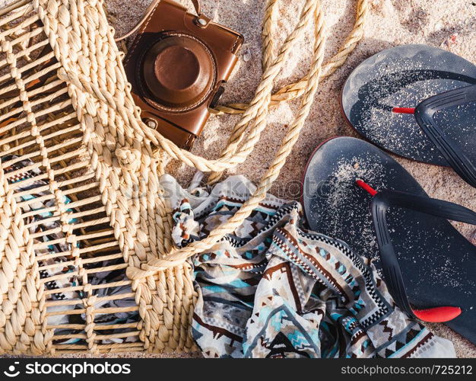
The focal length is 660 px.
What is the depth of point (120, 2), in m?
0.621
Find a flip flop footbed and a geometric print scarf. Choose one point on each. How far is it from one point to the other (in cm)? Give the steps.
Flip flop footbed: pixel (409, 228), depth ~ 63.6 cm
Geometric print scarf: pixel (286, 284), depth ~ 58.3 cm
Offset across the image ~ 13.1 cm
Depth offset = 63.6 - 58.3 = 5.3 cm
Straight-line distance = sqrt(offset across the image**2 + depth offset**2) = sqrt(13.1**2 + 5.3**2) = 14.1 cm
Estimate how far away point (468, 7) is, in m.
0.640
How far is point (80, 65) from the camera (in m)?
0.544
